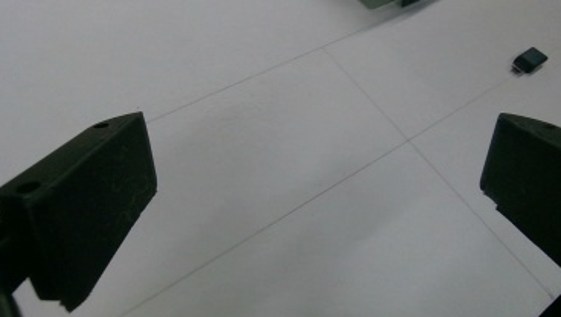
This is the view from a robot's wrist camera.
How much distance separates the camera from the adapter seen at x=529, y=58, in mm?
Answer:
227mm
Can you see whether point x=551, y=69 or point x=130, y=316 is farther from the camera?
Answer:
point x=551, y=69
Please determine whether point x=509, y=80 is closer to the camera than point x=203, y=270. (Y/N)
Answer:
N
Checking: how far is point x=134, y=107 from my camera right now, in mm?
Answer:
208mm
